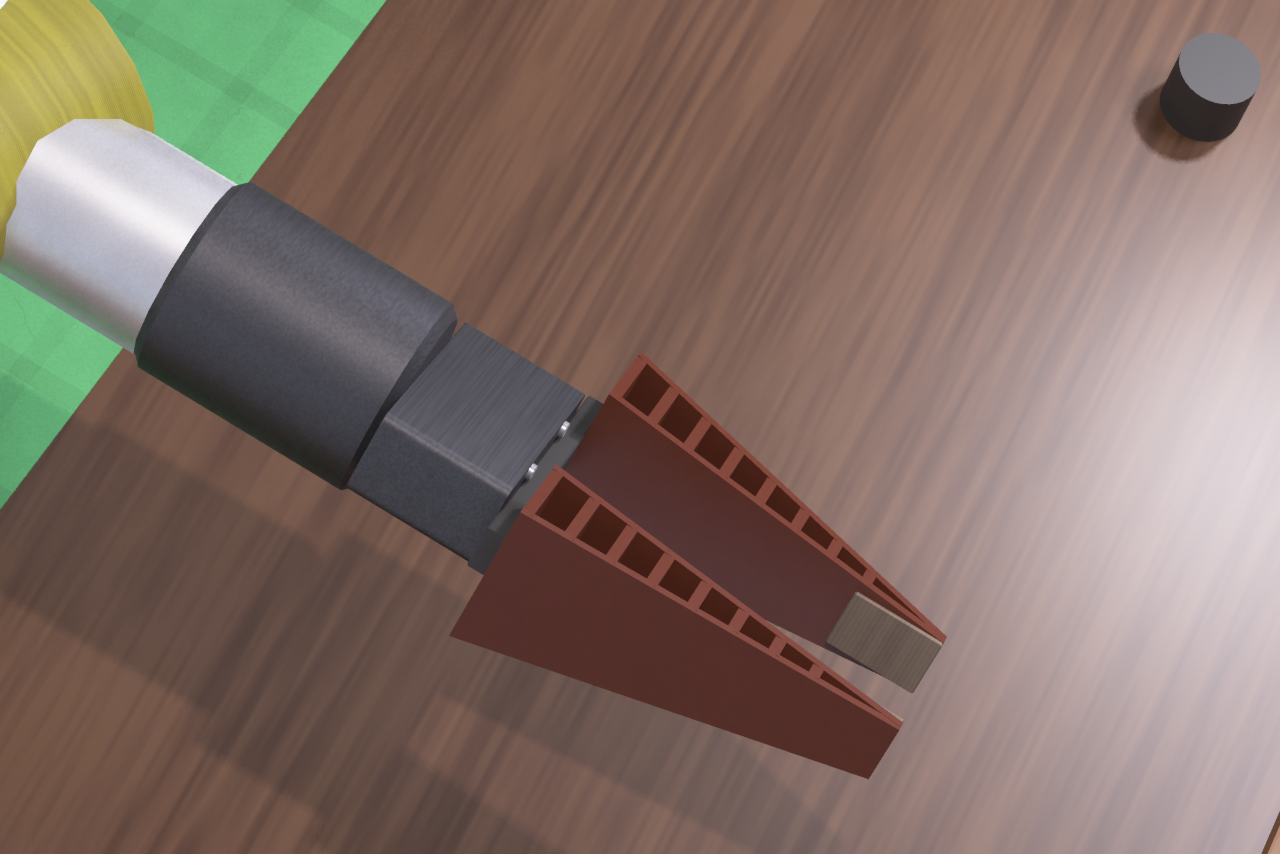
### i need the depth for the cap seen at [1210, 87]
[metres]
1.73 m

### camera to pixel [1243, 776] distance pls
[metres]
1.63 m

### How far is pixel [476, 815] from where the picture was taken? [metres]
1.57 m

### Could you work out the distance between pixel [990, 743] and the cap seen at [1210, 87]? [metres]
0.25 m

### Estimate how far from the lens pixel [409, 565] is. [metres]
1.61 m

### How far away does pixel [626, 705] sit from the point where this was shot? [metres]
1.60 m

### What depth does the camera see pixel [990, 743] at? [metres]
1.62 m

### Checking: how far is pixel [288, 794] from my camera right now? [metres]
1.56 m

